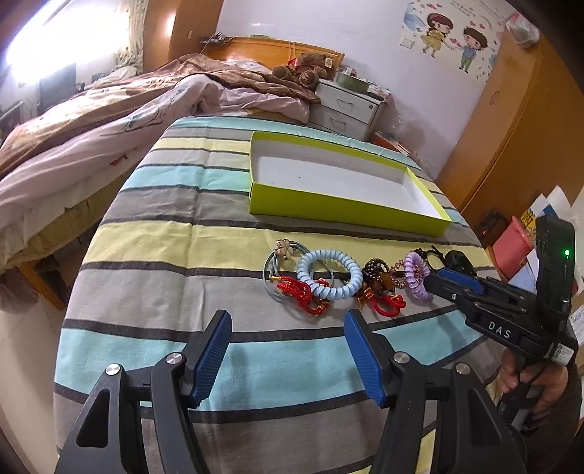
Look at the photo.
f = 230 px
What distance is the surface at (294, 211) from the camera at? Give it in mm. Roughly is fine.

~217 mm.

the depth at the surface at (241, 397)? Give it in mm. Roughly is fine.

~110 mm.

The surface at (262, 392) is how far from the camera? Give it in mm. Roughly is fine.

~116 mm.

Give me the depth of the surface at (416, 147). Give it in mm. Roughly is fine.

~1394 mm.

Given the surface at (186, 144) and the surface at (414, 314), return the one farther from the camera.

The surface at (186, 144).

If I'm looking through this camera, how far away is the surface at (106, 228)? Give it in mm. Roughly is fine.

~155 mm.

